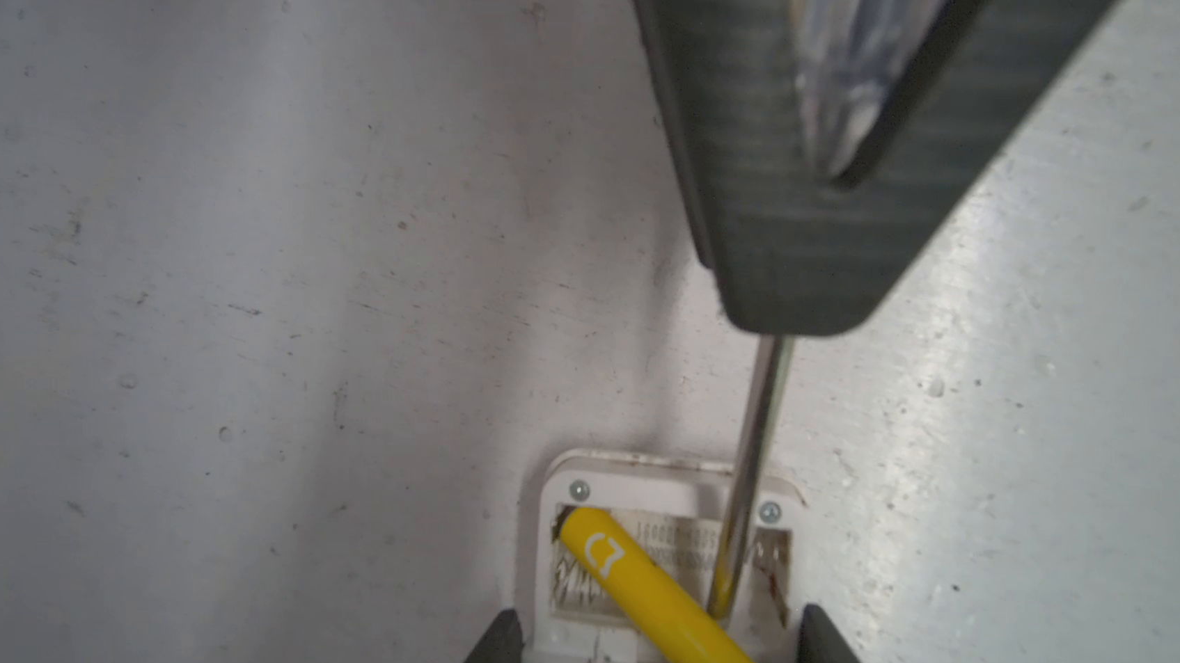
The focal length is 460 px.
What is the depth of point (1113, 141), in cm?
9.7
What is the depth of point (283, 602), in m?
0.12
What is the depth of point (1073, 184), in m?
0.10
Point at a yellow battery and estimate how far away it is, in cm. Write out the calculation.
Position in the image: (707, 657)
Edge pixels: (638, 627), (680, 587)
Size in pixels = √((680 - 638)² + (627 - 587)²) = 58 px
Real size ≈ 1.1 cm
Depth = focal length · real size / size in pixels = 460 · 1.1 / 58 = 8.7 cm
